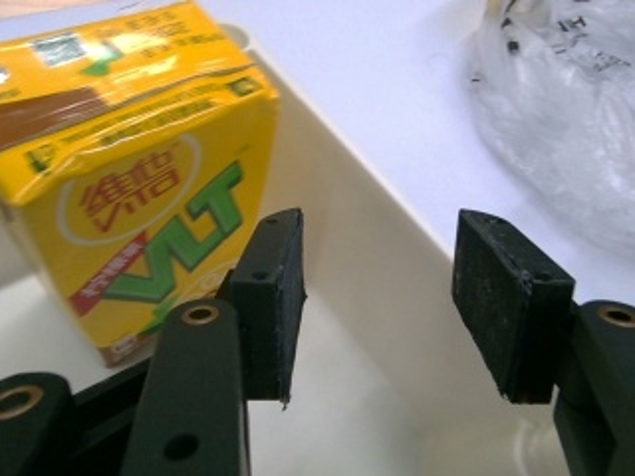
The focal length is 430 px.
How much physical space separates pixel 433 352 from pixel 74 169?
124mm

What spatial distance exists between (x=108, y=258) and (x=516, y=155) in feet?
0.811

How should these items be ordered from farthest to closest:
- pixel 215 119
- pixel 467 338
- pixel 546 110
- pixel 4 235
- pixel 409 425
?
pixel 546 110 > pixel 409 425 > pixel 4 235 > pixel 467 338 > pixel 215 119

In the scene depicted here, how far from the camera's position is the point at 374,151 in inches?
10.09

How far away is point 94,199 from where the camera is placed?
3.65 inches

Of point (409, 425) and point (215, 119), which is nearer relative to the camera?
point (215, 119)

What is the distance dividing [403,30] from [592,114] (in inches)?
6.41

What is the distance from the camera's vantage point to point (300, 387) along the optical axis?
0.585ft

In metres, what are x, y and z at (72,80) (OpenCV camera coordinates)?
(-0.052, -0.034, 0.094)

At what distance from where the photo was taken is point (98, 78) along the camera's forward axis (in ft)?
0.313

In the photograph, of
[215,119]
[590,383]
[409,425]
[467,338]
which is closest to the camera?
[590,383]

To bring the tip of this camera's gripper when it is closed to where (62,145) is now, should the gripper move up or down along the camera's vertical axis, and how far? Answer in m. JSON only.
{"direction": "up", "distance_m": 0.025}

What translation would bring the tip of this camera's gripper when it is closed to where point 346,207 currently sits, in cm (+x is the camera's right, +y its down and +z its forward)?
(-0.5, -1.7, 4.0)

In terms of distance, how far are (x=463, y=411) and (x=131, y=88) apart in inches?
5.81

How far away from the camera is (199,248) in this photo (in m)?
0.136

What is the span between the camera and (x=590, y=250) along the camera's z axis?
256mm

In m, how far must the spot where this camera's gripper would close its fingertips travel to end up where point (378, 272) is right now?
0.045

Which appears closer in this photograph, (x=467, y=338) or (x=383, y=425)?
(x=467, y=338)

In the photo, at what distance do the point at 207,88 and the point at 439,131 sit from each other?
0.210 metres

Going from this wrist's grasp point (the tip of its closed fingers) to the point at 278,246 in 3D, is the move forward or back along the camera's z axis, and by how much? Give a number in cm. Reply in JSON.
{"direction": "back", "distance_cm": 2.5}

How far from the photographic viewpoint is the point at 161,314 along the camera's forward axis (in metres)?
0.152

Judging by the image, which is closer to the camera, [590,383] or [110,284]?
[590,383]

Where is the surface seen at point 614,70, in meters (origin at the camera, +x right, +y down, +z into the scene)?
(0.261, -0.147, 0.363)

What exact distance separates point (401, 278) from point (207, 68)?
0.089 meters

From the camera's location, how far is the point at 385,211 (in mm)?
138

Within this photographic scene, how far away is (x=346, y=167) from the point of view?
0.143 meters

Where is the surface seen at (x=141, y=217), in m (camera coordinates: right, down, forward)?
(-0.043, -0.005, 0.107)
